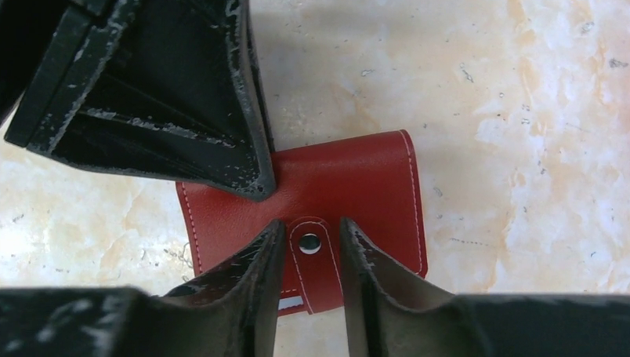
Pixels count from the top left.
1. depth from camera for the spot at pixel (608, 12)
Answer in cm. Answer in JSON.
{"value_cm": 17.2}
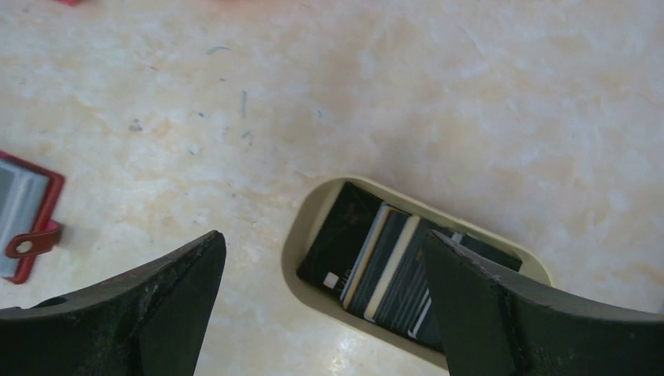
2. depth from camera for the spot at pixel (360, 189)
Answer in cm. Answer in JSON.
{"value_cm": 26.6}
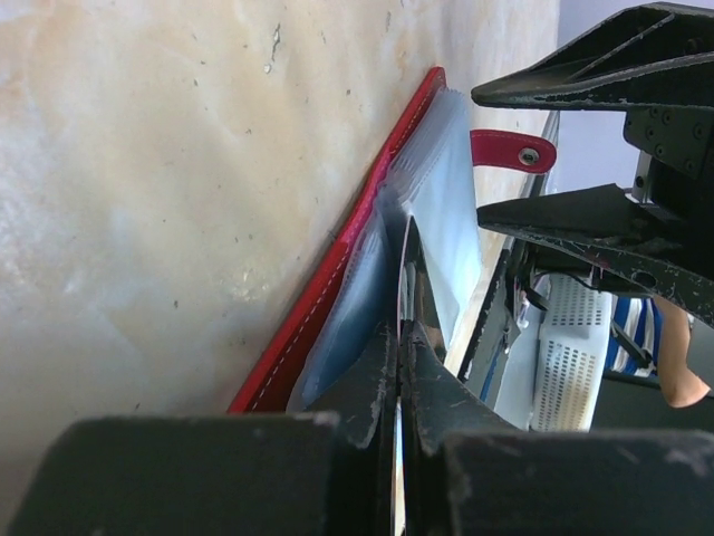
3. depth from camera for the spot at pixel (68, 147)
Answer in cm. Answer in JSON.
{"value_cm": 6.8}
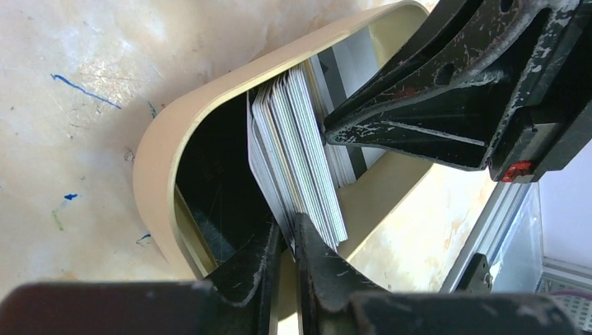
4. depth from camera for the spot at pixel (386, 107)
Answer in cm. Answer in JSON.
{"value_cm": 15.9}
